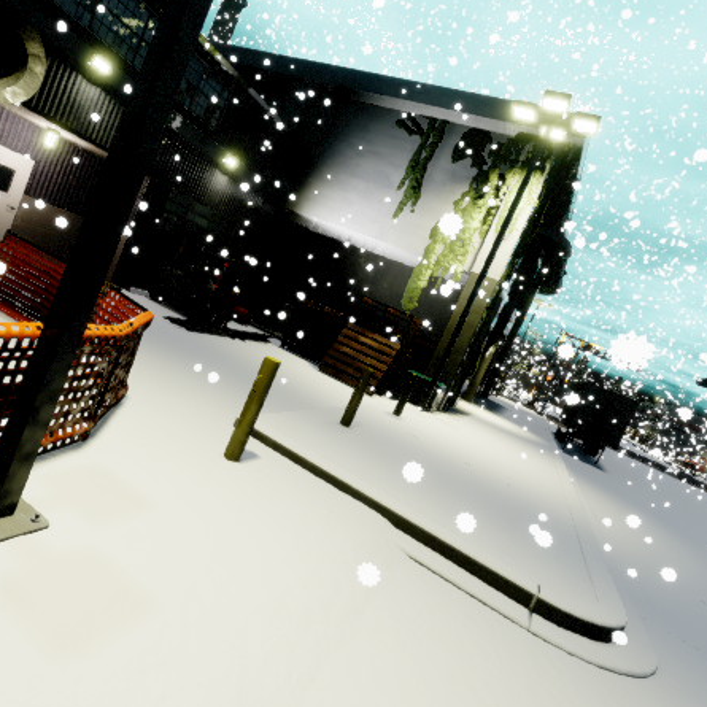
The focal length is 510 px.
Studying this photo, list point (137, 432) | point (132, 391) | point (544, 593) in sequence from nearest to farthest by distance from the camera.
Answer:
point (137, 432)
point (544, 593)
point (132, 391)

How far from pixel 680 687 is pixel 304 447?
16.1 feet

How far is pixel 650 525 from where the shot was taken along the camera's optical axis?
1611 cm

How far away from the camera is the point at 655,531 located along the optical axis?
15.4m

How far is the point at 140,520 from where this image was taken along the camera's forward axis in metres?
3.96

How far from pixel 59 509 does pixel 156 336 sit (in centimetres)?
771

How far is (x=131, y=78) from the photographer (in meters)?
12.6

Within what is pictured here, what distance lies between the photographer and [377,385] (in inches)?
684

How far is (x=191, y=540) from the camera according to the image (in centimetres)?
402

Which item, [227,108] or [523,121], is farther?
[523,121]

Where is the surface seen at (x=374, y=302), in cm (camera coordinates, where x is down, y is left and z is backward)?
(-185, -65, -1832)

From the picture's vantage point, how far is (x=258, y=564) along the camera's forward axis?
4.14m

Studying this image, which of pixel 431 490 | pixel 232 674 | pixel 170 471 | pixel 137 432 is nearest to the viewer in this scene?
pixel 232 674

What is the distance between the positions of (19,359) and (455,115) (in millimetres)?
18360

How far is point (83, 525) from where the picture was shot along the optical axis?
3.55 metres

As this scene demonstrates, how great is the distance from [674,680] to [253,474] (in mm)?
5130

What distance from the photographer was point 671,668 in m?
6.43

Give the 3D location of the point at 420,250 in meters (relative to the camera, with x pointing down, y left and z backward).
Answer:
(-3.89, -2.39, -19.22)

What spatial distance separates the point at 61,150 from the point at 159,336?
740cm

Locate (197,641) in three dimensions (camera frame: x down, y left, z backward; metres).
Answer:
(1.73, 0.95, -3.05)

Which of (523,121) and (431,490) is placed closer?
(431,490)

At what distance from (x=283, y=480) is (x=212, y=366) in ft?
16.1

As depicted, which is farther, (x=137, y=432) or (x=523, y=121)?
(x=523, y=121)
